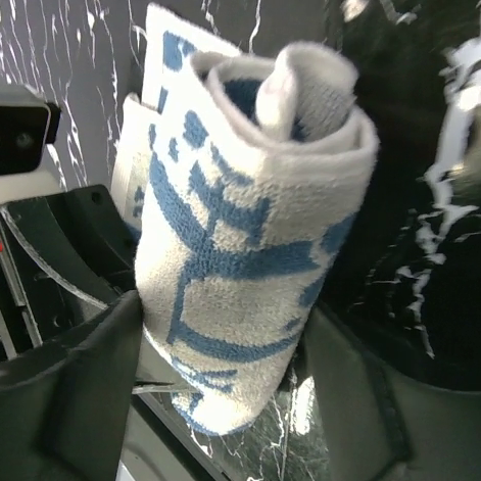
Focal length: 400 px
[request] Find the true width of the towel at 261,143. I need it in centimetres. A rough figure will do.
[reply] 6
